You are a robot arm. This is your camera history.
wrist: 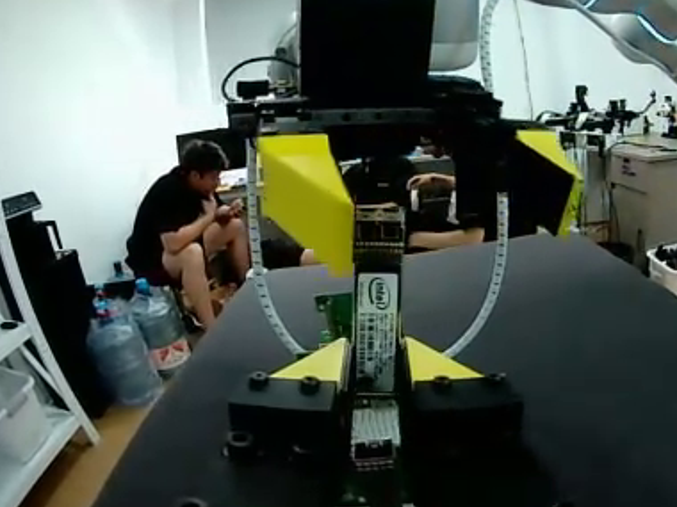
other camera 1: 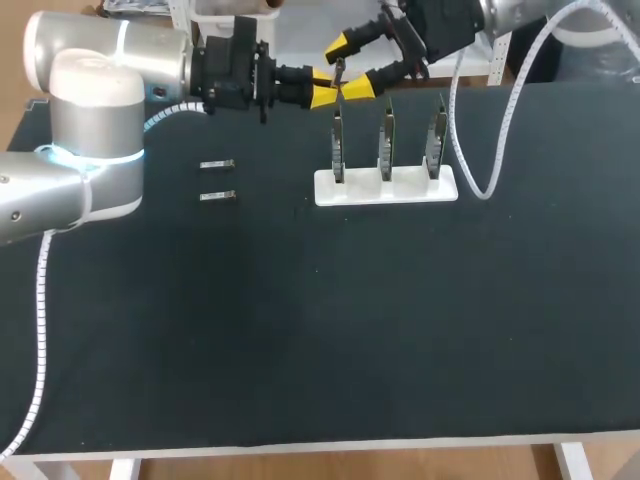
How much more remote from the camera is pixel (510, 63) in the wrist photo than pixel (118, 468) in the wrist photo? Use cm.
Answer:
About 216.0 centimeters
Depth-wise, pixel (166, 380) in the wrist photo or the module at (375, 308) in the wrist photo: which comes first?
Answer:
The module at (375, 308) in the wrist photo
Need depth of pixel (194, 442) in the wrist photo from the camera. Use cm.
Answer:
About 33.2 centimeters
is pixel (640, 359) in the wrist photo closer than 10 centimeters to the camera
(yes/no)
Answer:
No
